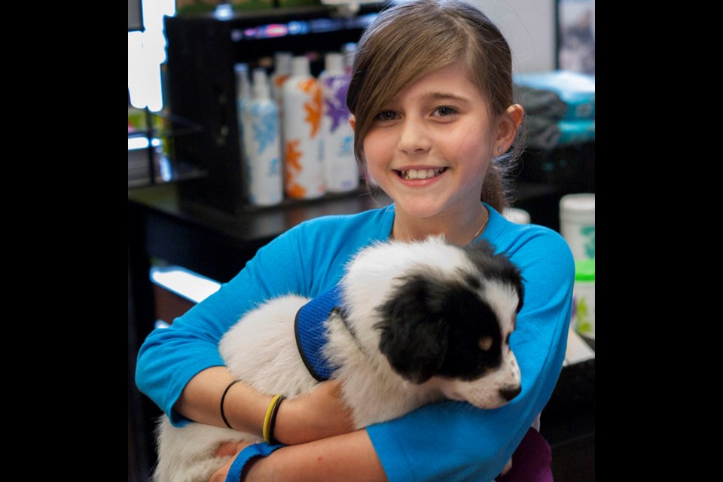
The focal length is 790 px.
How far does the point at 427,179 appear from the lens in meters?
1.23

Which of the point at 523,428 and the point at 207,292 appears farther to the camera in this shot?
the point at 207,292

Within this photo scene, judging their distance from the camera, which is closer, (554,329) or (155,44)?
(554,329)

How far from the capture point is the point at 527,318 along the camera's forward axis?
1.14 meters

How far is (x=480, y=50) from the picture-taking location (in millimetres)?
1261

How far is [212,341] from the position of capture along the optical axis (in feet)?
4.34

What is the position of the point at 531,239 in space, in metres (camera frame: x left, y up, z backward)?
(-0.27, 0.00, -1.27)

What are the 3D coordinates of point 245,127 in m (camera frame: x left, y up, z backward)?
(0.34, 0.33, -2.30)

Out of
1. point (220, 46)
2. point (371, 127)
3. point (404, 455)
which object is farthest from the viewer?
point (220, 46)

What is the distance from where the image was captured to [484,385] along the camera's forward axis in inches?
40.3

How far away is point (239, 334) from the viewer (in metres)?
1.29

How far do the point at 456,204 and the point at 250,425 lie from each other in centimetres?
48

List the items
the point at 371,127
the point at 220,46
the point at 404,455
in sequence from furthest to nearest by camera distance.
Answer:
the point at 220,46, the point at 371,127, the point at 404,455

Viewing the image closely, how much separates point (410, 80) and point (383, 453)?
1.83ft

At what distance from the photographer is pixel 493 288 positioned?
41.3 inches

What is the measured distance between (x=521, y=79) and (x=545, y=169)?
386mm

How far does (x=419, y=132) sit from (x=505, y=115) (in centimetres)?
20

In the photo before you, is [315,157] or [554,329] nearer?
[554,329]

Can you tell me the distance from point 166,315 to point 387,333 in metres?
1.51

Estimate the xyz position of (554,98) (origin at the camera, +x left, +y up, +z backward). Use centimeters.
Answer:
(-68, 50, -278)

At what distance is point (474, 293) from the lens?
1.03 meters

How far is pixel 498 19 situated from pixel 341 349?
702mm

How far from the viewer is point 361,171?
2543 millimetres
